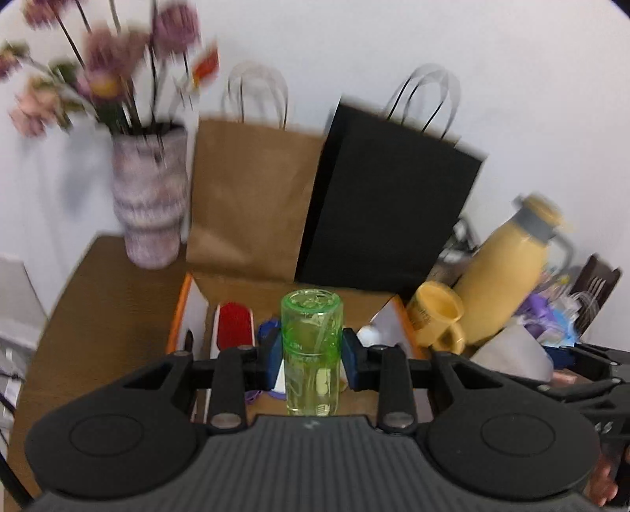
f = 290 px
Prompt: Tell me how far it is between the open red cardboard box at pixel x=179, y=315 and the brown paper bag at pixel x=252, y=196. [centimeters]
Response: 23.2 cm.

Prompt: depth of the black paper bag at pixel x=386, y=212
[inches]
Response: 19.0 in.

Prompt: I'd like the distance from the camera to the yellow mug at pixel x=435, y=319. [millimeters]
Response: 472 mm.

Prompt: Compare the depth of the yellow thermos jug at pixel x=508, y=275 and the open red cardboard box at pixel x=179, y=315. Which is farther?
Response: The yellow thermos jug.

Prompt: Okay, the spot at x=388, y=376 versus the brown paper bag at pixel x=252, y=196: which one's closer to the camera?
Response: The spot at x=388, y=376.

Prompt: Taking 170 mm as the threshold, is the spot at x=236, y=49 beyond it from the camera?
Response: Yep.

